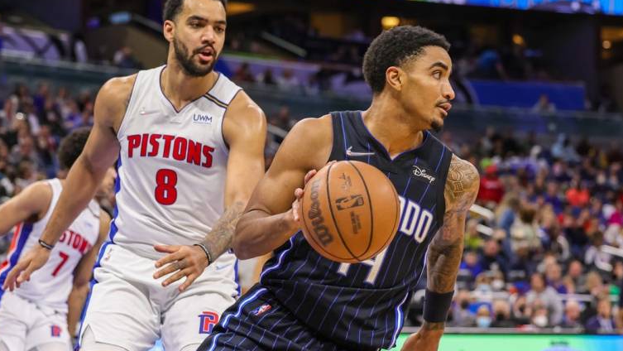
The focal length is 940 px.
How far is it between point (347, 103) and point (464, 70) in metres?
9.73

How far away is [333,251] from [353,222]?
125 mm

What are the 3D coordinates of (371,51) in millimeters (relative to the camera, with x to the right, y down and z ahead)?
(259, -530, 4038)

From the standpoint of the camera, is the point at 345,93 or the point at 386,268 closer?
the point at 386,268

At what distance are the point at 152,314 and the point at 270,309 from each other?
0.89m

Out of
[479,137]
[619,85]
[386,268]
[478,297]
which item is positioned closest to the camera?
[386,268]

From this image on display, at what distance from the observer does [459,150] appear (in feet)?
68.3

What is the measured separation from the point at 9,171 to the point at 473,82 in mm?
18257

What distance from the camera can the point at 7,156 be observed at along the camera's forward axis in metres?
12.4

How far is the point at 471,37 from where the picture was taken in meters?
32.2

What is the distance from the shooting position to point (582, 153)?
914 inches

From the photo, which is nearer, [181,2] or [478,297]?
[181,2]

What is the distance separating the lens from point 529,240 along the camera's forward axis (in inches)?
589

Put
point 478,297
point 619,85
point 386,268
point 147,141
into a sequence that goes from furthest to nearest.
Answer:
point 619,85
point 478,297
point 147,141
point 386,268

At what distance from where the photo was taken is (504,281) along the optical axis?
1339 cm

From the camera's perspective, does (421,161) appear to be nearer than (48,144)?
Yes

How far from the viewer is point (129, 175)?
4639 millimetres

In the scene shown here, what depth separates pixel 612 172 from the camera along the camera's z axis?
21.9m

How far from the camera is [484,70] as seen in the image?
28.7 m

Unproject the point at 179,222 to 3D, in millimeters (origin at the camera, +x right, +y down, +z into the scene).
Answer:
(-637, 225, 4531)

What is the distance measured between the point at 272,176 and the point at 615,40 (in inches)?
1343

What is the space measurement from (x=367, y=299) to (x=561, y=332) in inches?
208

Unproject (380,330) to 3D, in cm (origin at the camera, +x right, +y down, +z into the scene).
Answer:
(27, 61, 372)
